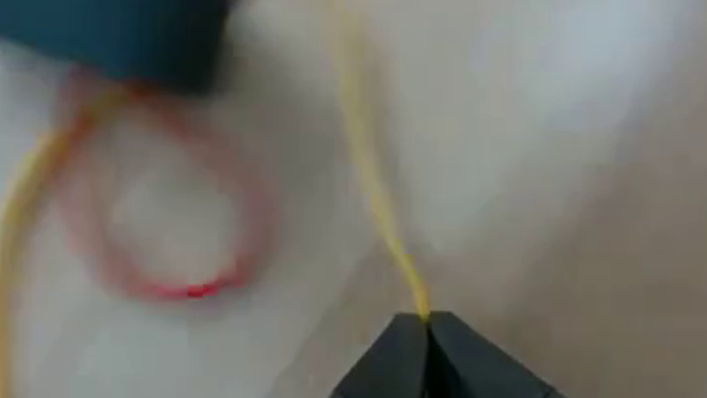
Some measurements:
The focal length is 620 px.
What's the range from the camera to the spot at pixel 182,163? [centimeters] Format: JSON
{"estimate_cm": 11.7}
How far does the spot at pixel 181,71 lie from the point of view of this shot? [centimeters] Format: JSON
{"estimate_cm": 10.3}
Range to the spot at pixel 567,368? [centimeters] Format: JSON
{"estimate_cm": 11.1}
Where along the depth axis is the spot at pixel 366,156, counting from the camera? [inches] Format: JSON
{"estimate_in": 4.5}
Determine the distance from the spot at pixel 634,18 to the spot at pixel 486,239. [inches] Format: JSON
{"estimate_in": 1.9}
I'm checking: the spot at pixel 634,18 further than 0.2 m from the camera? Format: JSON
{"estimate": false}
